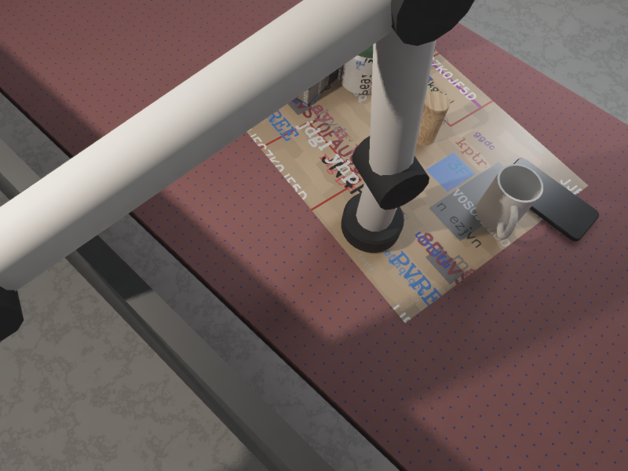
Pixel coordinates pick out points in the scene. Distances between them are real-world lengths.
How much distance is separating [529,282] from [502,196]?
136 millimetres

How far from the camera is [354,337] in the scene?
66.0 cm

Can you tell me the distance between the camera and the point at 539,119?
2.839ft

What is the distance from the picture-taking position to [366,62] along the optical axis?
31.28 inches

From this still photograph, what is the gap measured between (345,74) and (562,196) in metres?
0.41

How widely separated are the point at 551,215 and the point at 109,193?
0.67m

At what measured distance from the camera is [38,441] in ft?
4.20

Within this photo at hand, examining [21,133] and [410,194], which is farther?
[21,133]

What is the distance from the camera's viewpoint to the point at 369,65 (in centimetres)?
80.0

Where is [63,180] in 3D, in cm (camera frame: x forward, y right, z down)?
(32.4, -16.7, -3.7)

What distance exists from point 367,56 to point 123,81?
42.4cm

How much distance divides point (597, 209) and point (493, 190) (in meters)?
0.21

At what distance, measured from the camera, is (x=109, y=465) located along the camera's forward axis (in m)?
1.26

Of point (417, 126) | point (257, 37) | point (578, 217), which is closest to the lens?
point (257, 37)

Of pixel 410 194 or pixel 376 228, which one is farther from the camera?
pixel 376 228

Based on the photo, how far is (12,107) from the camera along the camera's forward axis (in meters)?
1.78

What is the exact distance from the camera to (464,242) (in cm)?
73.9

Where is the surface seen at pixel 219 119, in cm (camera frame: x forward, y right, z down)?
(33.0, -6.4, -7.9)

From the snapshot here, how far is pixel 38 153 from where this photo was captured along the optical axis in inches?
66.91

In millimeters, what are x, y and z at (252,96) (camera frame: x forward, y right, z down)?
(331, -42, -95)

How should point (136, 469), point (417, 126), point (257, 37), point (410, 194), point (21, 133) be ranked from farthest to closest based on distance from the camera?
1. point (21, 133)
2. point (136, 469)
3. point (410, 194)
4. point (417, 126)
5. point (257, 37)

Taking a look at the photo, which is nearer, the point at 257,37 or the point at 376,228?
the point at 257,37

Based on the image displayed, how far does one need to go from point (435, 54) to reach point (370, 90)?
0.574ft
